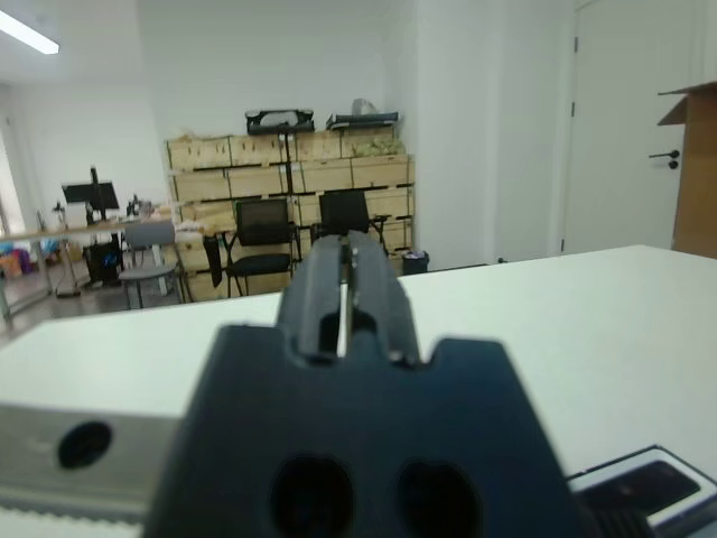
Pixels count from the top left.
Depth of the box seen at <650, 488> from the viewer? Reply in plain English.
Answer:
0.20m.
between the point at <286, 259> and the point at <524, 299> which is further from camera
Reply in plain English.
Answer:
It's the point at <286, 259>.
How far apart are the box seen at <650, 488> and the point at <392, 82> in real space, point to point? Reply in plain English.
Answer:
That's roughly 3.50m.
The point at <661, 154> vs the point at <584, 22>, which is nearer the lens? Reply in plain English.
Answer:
The point at <661, 154> sits closer.
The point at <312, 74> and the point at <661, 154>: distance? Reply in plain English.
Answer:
~2.81m
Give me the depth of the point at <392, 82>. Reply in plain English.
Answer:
Approximately 3.12m.
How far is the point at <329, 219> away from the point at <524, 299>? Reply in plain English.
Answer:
~2.29m
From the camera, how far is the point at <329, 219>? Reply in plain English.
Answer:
Close to 2.77m.
